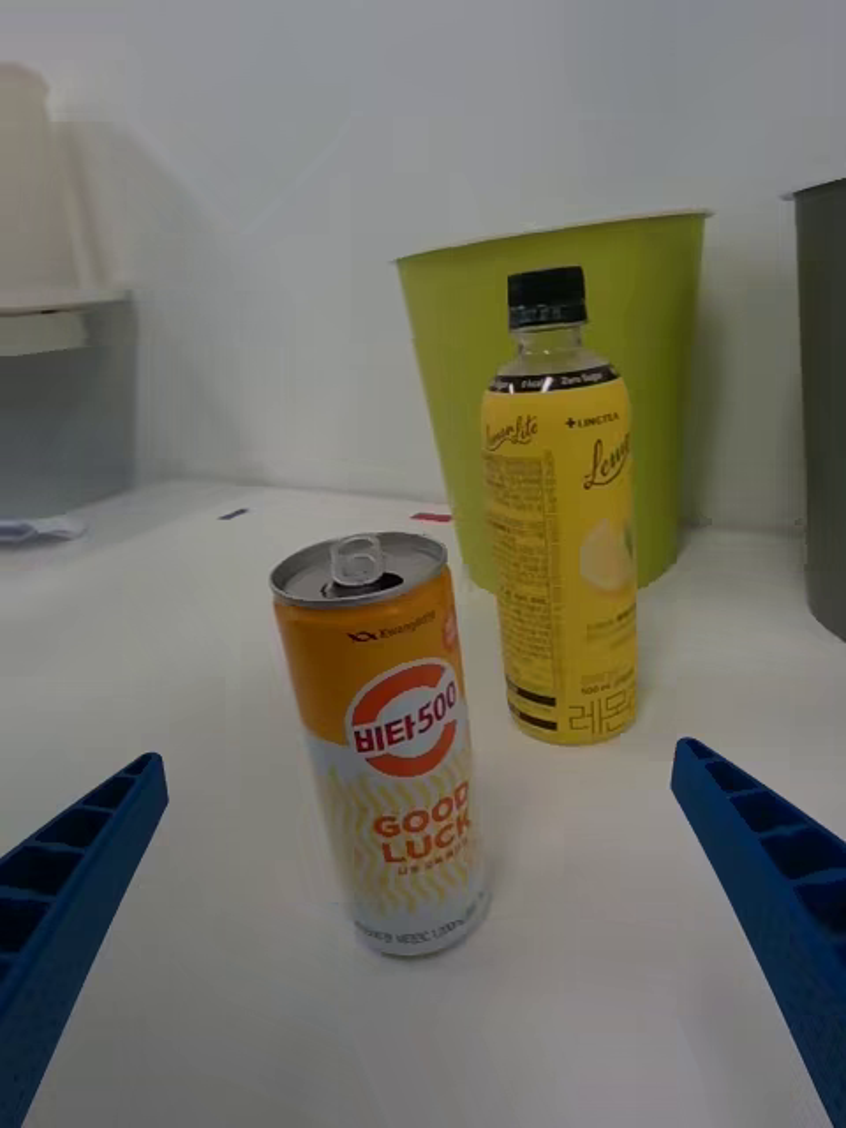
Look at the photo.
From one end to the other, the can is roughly 13.9 centimeters.
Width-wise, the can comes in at 4.9 centimeters.
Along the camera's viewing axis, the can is 19.5 centimeters out.
